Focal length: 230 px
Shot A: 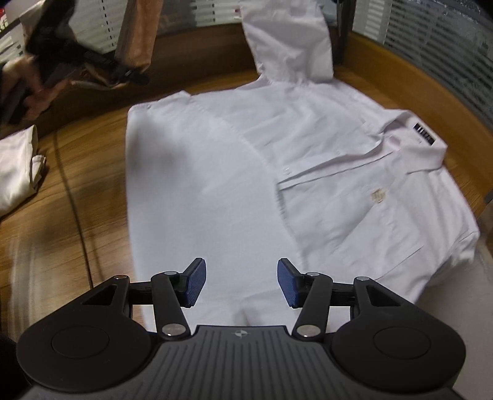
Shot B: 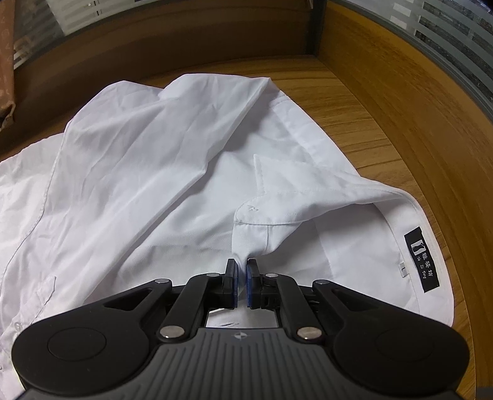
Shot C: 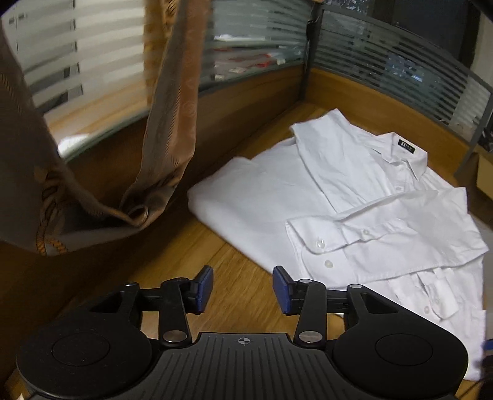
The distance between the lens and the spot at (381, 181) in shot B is 21.4cm.
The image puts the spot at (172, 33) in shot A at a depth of 38.4cm.
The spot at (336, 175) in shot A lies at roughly 30.4cm from the camera.
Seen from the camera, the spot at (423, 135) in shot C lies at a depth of 53.3cm.
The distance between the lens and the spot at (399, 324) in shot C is 5.8cm.
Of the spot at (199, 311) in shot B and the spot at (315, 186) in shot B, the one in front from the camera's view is the spot at (199, 311) in shot B.
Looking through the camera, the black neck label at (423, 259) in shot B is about 15.3cm away.
